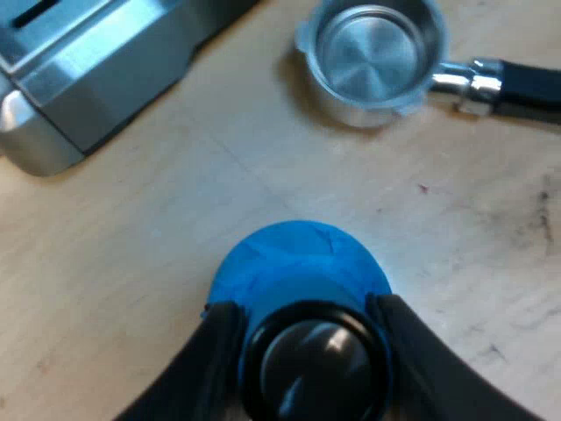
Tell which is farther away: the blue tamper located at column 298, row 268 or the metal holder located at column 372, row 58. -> the metal holder
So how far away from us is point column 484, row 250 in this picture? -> 25.5 cm
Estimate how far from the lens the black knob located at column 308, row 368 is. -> 8.5 cm
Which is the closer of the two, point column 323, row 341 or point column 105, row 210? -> point column 323, row 341
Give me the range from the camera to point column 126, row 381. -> 23.2 cm
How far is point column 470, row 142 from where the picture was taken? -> 26.4 cm
